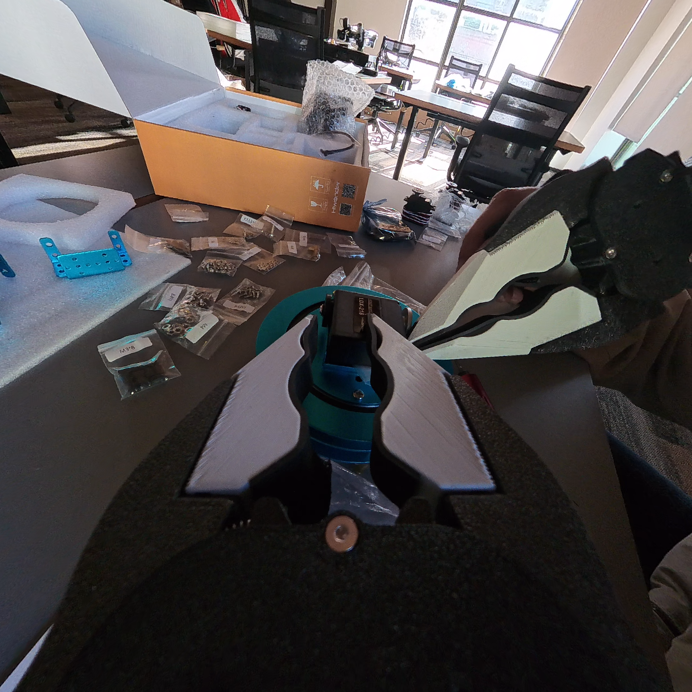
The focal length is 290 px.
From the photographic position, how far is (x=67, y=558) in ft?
0.476

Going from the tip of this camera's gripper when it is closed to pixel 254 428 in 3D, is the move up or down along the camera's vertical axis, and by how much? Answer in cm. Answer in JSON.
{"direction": "down", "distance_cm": 3.6}

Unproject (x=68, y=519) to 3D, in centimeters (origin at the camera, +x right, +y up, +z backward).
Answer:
(-14.8, -9.3, -15.5)

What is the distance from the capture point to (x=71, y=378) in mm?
207

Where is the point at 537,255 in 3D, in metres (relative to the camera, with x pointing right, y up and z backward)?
(0.099, 0.047, -0.150)

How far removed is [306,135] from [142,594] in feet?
1.963

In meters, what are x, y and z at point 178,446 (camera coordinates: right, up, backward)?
(-0.041, -0.025, -0.071)

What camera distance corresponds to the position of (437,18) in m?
4.413

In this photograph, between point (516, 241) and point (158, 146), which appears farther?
point (158, 146)

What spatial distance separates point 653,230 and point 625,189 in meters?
0.025

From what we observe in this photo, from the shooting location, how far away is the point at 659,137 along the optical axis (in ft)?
9.497

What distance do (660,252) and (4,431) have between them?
38.0 cm

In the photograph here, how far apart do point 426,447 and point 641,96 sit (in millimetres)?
5663

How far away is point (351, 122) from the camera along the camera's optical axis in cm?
52.5

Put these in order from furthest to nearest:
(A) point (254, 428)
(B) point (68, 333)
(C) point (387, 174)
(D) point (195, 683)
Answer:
(C) point (387, 174) → (B) point (68, 333) → (A) point (254, 428) → (D) point (195, 683)

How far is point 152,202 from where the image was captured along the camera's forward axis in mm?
385

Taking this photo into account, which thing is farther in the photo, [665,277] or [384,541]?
[665,277]

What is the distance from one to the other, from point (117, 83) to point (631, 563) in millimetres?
737

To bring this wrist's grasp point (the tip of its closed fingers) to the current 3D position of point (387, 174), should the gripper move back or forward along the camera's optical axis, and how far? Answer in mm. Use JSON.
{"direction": "forward", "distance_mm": 2919}

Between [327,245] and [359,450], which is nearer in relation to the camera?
[359,450]

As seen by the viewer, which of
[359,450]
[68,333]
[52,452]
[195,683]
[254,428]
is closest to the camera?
[195,683]

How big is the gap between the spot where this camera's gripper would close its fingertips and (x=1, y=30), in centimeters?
48.0

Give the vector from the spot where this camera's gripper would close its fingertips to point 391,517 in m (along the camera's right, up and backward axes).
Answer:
(0.029, -0.123, -0.031)

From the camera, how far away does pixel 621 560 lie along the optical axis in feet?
0.643

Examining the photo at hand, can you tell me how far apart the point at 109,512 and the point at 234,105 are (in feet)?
2.350

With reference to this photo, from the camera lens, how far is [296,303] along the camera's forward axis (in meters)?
0.193

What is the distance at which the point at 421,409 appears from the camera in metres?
0.082
